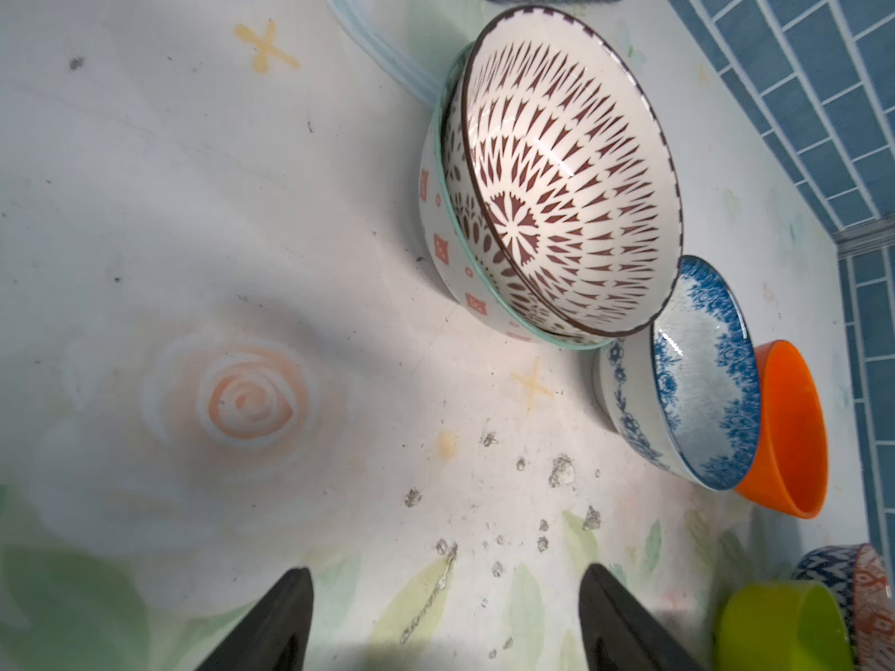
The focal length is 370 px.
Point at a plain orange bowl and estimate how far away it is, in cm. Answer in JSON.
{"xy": [775, 483], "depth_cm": 22.1}
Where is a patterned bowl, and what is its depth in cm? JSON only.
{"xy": [678, 373], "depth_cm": 24.1}
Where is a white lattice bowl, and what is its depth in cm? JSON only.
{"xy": [465, 280], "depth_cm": 13.6}
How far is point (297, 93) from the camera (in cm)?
15.8
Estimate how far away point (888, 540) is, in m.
0.551
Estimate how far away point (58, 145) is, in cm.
11.5
